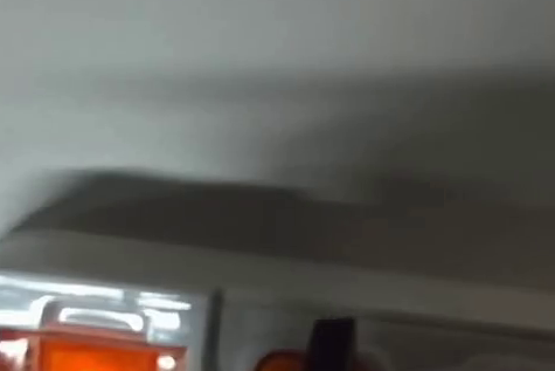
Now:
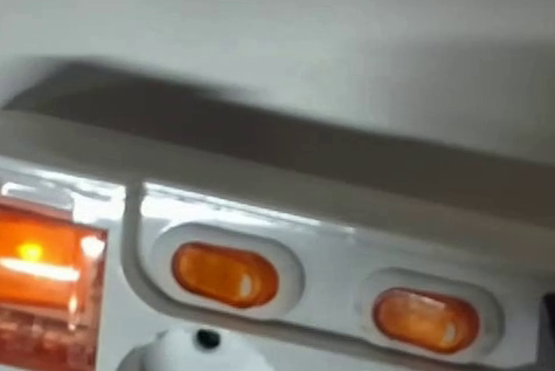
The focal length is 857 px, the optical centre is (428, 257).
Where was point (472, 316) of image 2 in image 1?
out of view
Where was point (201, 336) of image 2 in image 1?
out of view
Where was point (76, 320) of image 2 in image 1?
out of view
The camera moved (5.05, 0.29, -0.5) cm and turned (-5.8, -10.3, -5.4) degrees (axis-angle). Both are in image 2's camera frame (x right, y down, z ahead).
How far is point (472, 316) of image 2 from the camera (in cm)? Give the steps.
Same point in image 1: out of view, so can't triangulate
Depth by eye ~ 18.1 cm
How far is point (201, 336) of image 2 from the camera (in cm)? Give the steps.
Same point in image 1: out of view, so can't triangulate
Depth by eye ~ 19.8 cm
